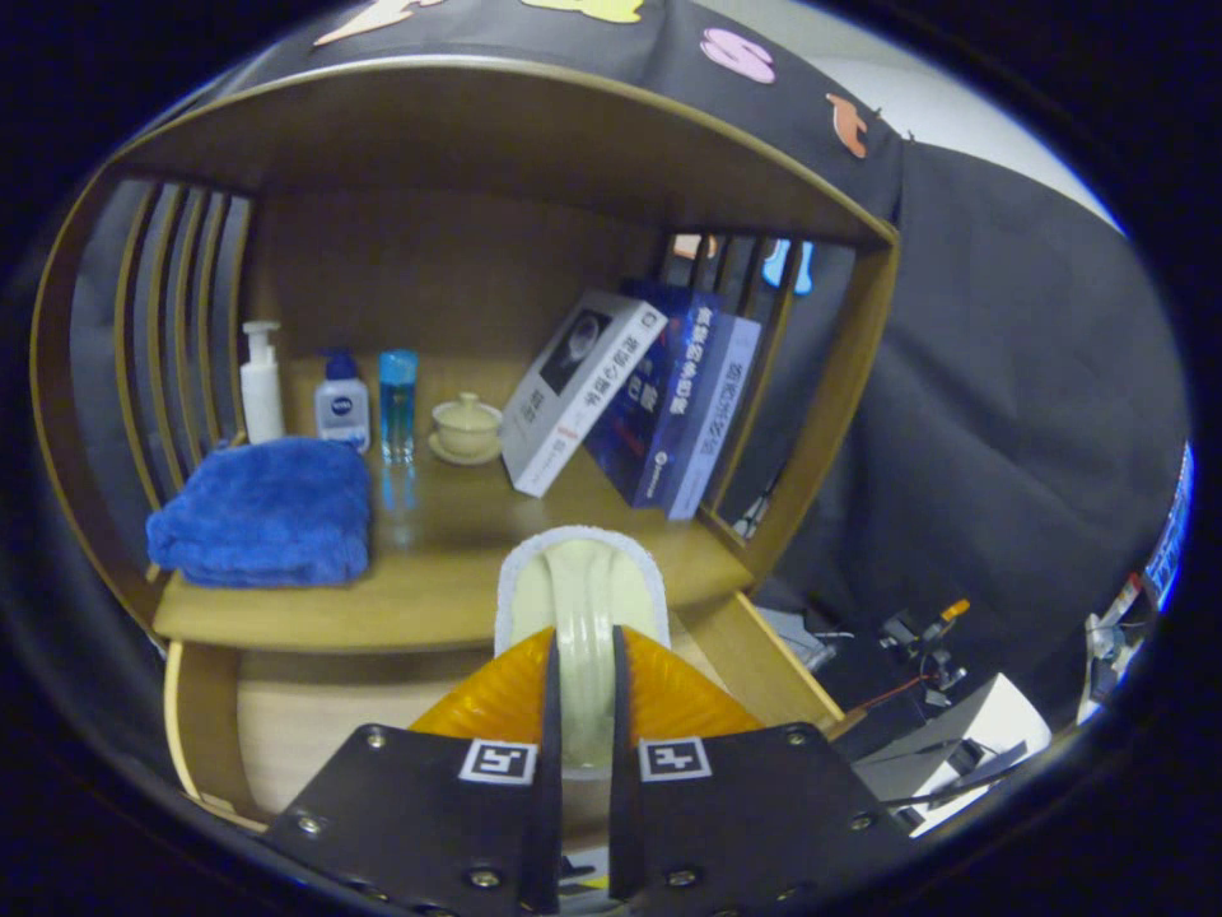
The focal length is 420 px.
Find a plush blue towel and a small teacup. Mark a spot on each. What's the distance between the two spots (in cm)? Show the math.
Plush blue towel: at (265, 515), depth ≈ 22.4 cm
Small teacup: at (467, 426), depth ≈ 41.6 cm
Gap across the image ≈ 13.4 cm
Depth gap = 41.6 − 22.4 = 19.2 cm
Total distance = √(gap across the image² + depth gap²) = √(13.4² + 19.2²) = 23.4 cm
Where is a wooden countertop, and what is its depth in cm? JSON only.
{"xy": [429, 597], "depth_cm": 27.5}
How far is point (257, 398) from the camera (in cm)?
32.3
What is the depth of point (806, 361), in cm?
80.0
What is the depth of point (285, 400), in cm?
40.6
